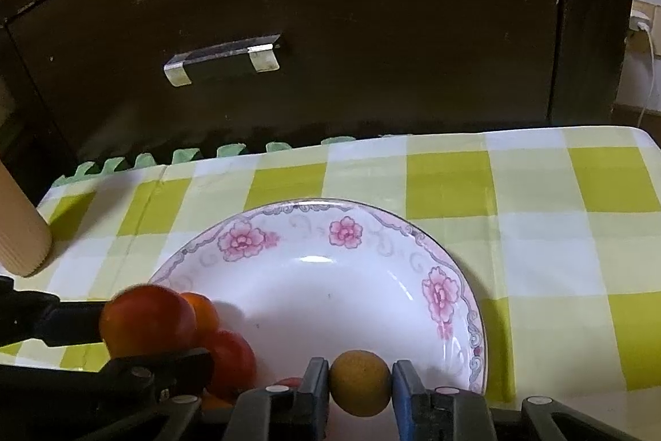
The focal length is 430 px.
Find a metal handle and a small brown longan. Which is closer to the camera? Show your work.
Metal handle: pixel (246, 55), depth ≈ 24.9 cm
Small brown longan: pixel (360, 378), depth ≈ 13.4 cm
Depths: 13.4 < 24.9
Closer to the camera: small brown longan
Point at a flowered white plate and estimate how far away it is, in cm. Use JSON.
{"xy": [313, 277], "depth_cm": 22.9}
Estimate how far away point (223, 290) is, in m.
0.23
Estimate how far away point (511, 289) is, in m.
0.21
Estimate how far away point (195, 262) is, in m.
0.23
